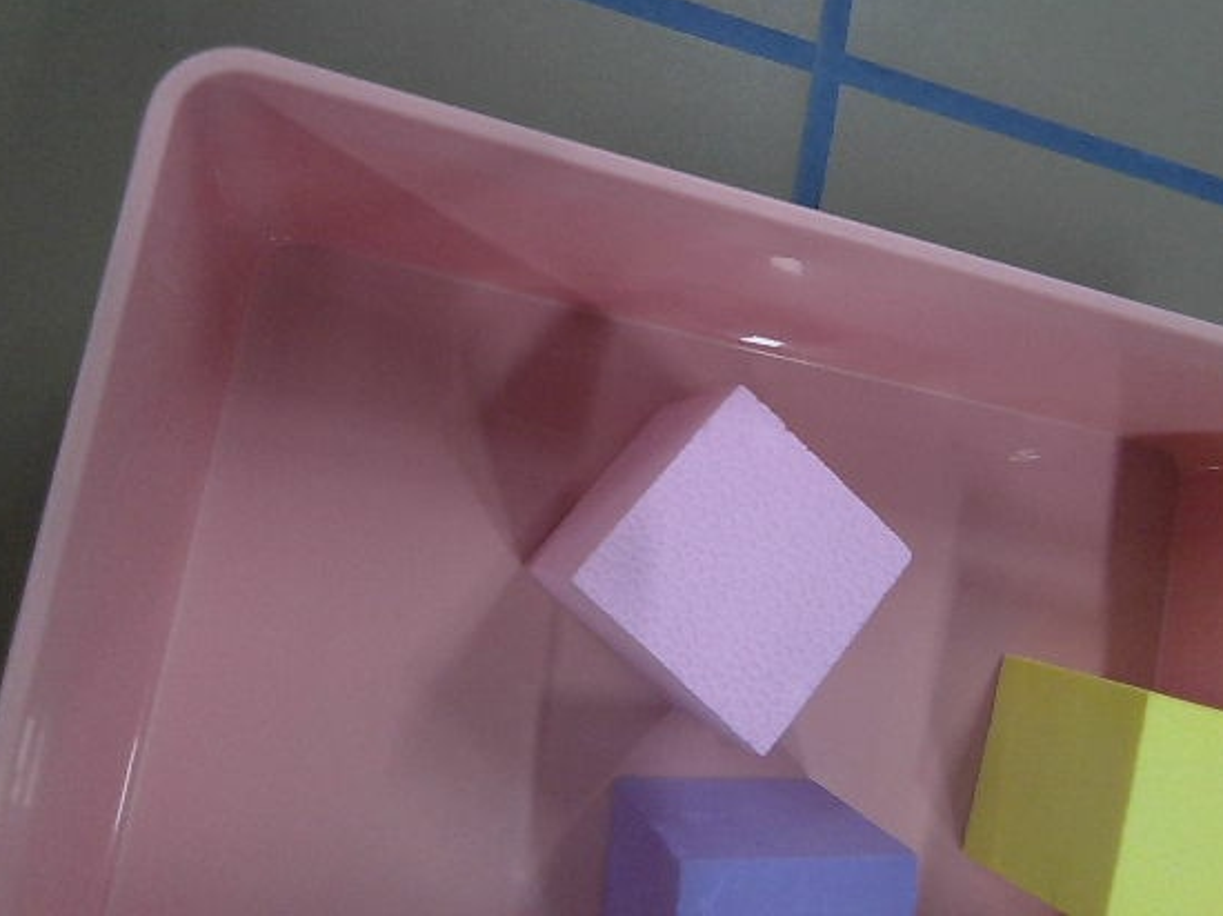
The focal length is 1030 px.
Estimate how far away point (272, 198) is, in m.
0.24
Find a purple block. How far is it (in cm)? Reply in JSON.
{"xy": [701, 848], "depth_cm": 23.8}
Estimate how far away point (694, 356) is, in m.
0.30
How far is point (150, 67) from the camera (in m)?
0.27
